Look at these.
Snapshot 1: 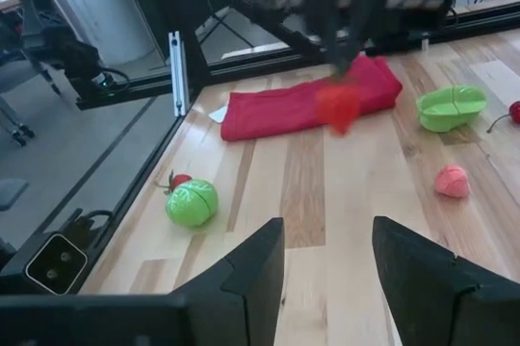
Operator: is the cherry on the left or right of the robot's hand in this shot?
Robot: right
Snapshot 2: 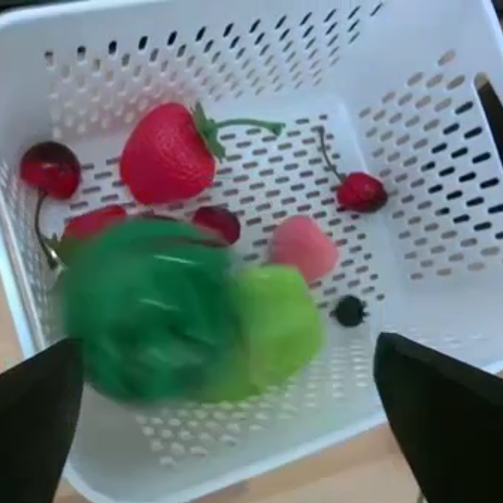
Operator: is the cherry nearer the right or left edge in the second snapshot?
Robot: left
